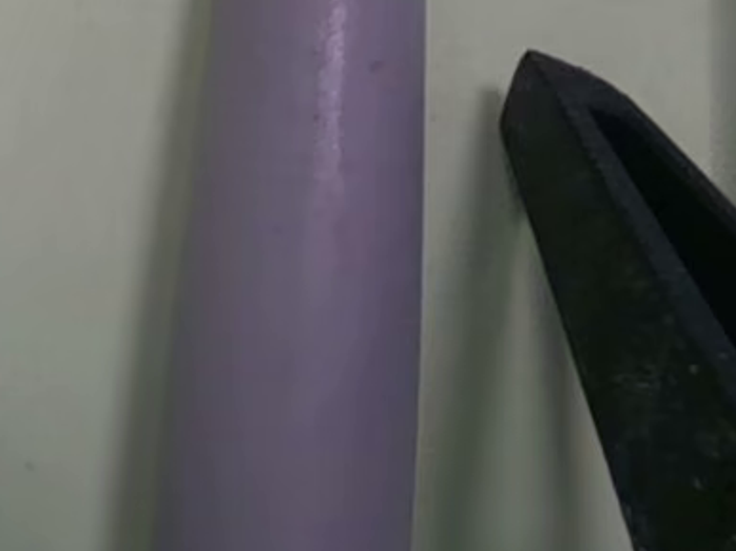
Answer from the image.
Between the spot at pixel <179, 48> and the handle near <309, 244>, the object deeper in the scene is the spot at pixel <179, 48>.
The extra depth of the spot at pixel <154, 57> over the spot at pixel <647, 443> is 29 mm.
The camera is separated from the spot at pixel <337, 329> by 110 mm.
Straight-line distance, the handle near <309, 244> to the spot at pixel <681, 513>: 35 mm.
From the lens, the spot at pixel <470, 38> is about 144 mm away.
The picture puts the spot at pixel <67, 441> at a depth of 140 mm.
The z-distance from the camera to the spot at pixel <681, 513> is 99 mm.
